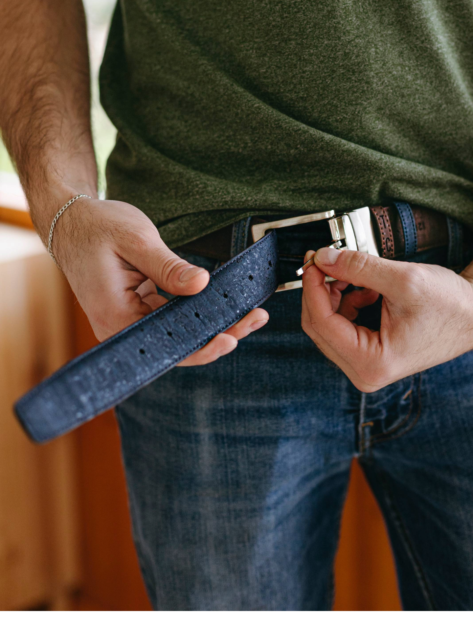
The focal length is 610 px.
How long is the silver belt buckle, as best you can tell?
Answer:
About 0.074 m
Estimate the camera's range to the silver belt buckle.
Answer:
About 0.382 m
